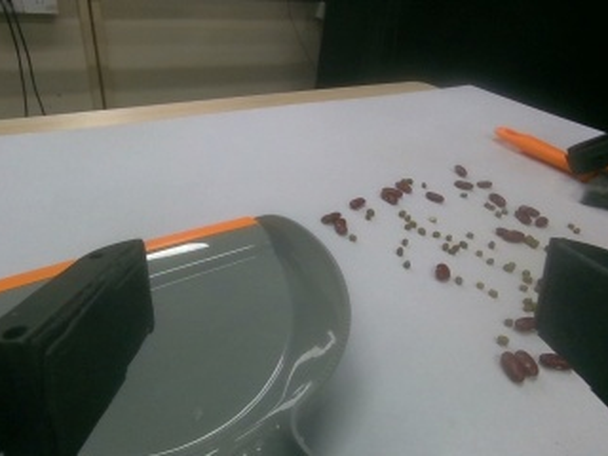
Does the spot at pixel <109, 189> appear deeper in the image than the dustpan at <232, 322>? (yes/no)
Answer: Yes.
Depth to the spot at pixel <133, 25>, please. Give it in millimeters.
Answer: ~1308 mm.
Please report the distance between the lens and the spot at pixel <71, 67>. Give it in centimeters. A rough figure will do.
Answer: ~125 cm.
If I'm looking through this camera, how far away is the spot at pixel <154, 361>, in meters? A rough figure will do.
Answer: ~0.18 m.
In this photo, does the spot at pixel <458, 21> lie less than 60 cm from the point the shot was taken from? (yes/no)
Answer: No.
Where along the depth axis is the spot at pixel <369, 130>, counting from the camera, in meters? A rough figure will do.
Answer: ~0.45 m.
